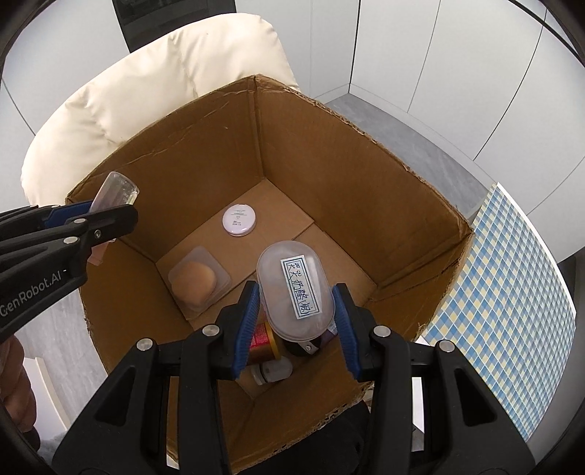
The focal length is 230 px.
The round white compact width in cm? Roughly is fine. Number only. 6
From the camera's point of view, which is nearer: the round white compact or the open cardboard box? open cardboard box
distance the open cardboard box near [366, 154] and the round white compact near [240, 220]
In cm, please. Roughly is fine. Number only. 24
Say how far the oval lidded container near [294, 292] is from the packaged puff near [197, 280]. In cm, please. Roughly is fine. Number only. 23
